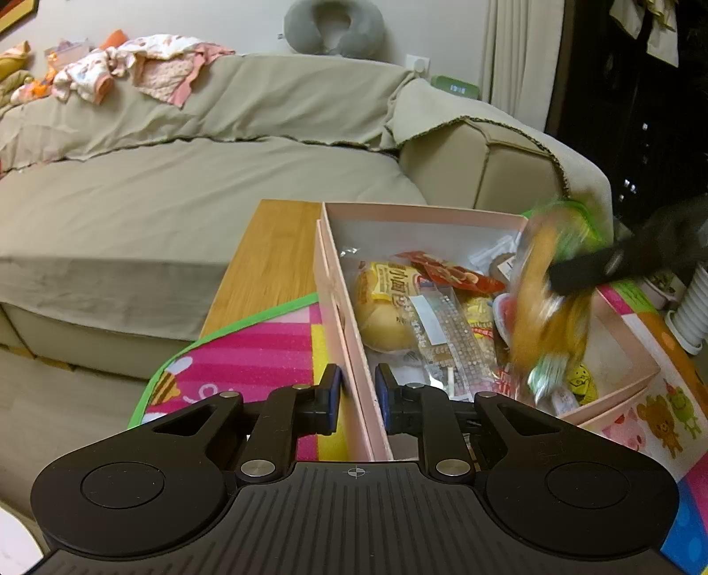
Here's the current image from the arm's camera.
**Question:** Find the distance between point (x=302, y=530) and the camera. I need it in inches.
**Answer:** 1.7

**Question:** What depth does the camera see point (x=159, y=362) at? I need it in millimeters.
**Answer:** 548

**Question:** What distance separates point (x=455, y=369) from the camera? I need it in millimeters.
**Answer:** 166

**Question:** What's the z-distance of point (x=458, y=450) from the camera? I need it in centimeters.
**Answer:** 6.3

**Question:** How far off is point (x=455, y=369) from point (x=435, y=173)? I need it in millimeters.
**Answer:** 491

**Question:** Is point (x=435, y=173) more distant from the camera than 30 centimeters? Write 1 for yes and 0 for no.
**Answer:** 1

